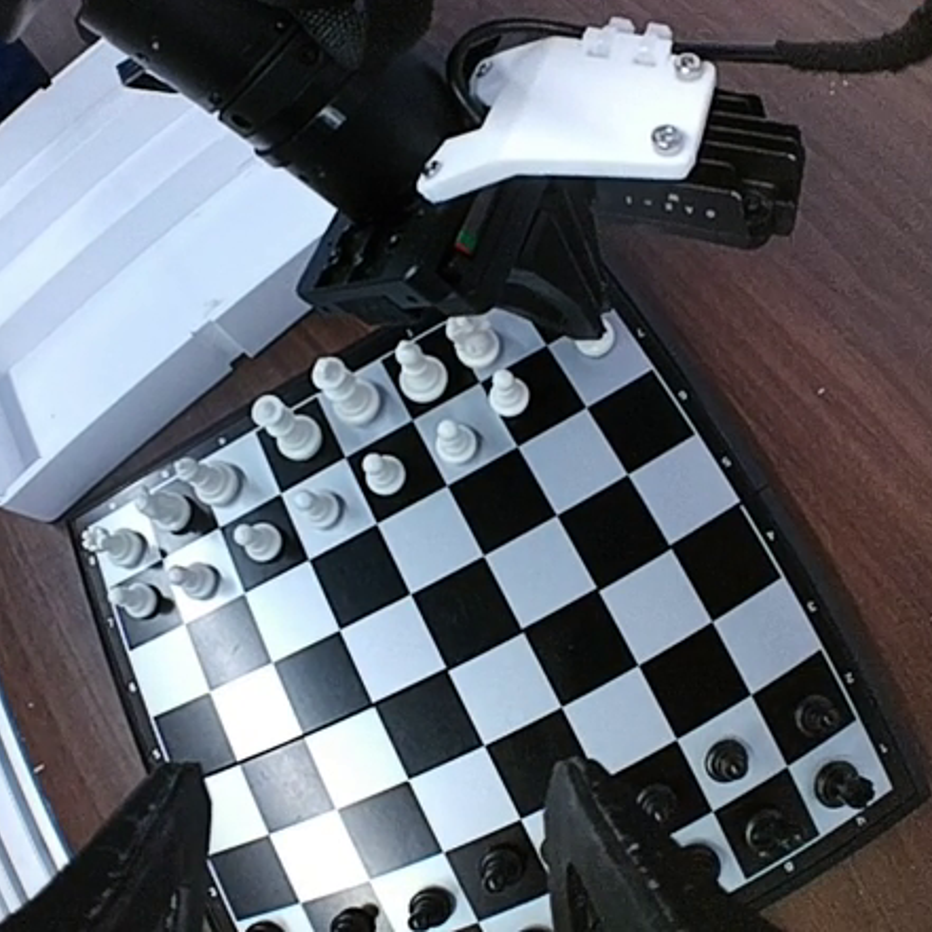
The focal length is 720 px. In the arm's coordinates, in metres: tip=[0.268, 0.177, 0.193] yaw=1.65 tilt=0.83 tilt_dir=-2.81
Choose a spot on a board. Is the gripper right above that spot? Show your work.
Board: pixel (597, 588)
Spot straight below the gripper: (500, 732)
Offset right in the picture ≈ 0.038 m
Offset up in the picture ≈ 0.051 m
Picture right, in the arm's axes = (cos(yaw), sin(yaw)) = (cos(1.65), sin(1.65)) = (-0.079, 0.997)
Picture up, in the arm's axes = (-sin(yaw), cos(yaw)) = (-0.997, -0.079)
Move = offset right × picture right + offset up × picture up = 0.038 × (-0.079, 0.997) + 0.051 × (-0.997, -0.079) = (-0.054, 0.034) m
Goal = tip + move = (0.268, 0.177) + (-0.054, 0.034) = (0.214, 0.211) m
Distance to move = √((-0.054)² + 0.034²) = 0.064 m
Lined up (within 0.02 m)? 0.064 ≥ 0.02, so no
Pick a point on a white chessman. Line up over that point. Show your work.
White chessman: pixel (351, 394)
Spot straight below the gripper: (500, 732)
Offset right in the picture ≈ -0.050 m
Offset up in the picture ≈ 0.134 m
Picture right, in the arm's axes = (cos(yaw), sin(yaw)) = (cos(1.65), sin(1.65)) = (-0.079, 0.997)
Picture up, in the arm's axes = (-sin(yaw), cos(yaw)) = (-0.997, -0.079)
Move = offset right × picture right + offset up × picture up = -0.050 × (-0.079, 0.997) + 0.134 × (-0.997, -0.079) = (-0.130, -0.060) m
Goal = tip + move = (0.268, 0.177) + (-0.130, -0.060) = (0.138, 0.117) m
Distance to move = √((-0.130)² + (-0.060)²) = 0.143 m
Lined up already (within 0.02 m)? 0.143 ≥ 0.02, so no
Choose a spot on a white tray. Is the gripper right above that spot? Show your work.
White tray: pixel (113, 250)
Spot straight below the gripper: (500, 732)
Offset right in the picture ≈ -0.189 m
Offset up in the picture ≈ 0.245 m
Picture right, in the arm's axes = (cos(yaw), sin(yaw)) = (cos(1.65), sin(1.65)) = (-0.079, 0.997)
Picture up, in the arm's axes = (-sin(yaw), cos(yaw)) = (-0.997, -0.079)
Move = offset right × picture right + offset up × picture up = -0.189 × (-0.079, 0.997) + 0.245 × (-0.997, -0.079) = (-0.229, -0.208) m
Goal = tip + move = (0.268, 0.177) + (-0.229, -0.208) = (0.039, -0.031) m
Distance to move = √((-0.229)² + (-0.208)²) = 0.309 m
Lined up (within 0.02 m)? 0.309 ≥ 0.02, so no
